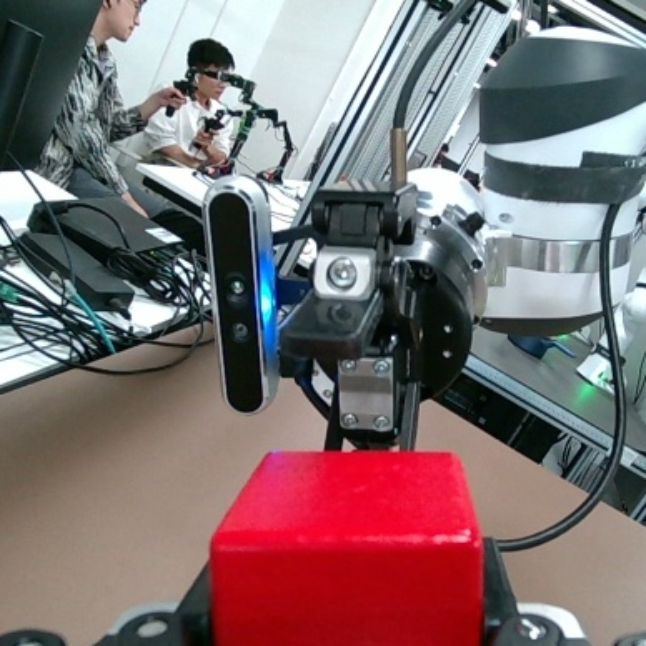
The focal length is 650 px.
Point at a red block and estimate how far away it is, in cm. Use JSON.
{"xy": [347, 553], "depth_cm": 11.2}
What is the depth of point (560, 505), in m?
1.17
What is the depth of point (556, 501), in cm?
118.6
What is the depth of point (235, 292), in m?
0.26
